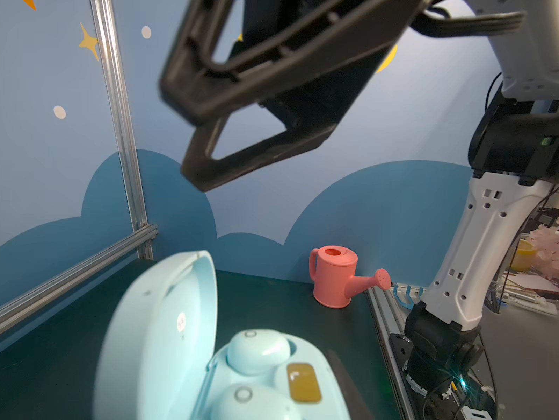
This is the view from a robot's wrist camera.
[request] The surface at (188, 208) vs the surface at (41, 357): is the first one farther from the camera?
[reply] Yes.
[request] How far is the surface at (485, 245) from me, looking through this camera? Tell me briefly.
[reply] Roughly 30.9 centimeters from the viewpoint.
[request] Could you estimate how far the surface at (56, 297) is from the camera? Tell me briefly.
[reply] Somewhere near 42.8 centimeters.
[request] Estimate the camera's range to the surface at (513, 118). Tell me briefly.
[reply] Maybe 29.8 centimeters.
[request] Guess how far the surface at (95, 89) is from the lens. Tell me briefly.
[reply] Close to 54.4 centimeters.
